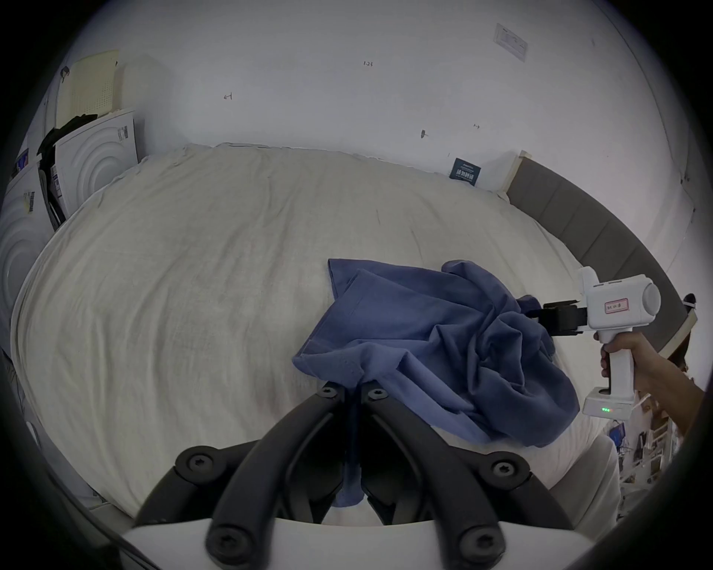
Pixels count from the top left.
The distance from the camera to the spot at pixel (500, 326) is 7 inches.
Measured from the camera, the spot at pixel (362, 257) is 12 inches away.
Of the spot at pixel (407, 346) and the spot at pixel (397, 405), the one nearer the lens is the spot at pixel (397, 405).
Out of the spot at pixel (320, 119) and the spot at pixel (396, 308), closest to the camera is the spot at pixel (396, 308).
